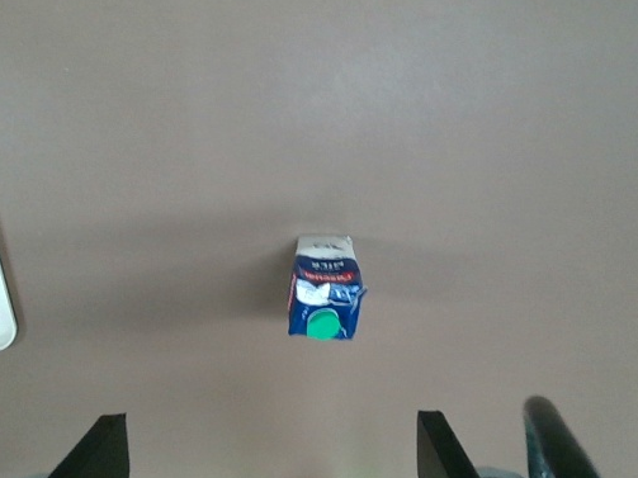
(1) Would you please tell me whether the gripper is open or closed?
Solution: The gripper is open.
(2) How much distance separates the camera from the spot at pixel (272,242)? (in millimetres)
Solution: The depth is 678mm.
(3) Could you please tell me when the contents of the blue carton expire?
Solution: I can't tell from the photo.
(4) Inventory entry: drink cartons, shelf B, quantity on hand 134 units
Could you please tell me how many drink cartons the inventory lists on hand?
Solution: The inventory lists 134 units on hand.
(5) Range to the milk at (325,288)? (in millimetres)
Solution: That's 490mm.
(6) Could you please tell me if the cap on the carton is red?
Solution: No, it isn't.
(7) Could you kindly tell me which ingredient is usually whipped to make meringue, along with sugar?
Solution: Egg whites
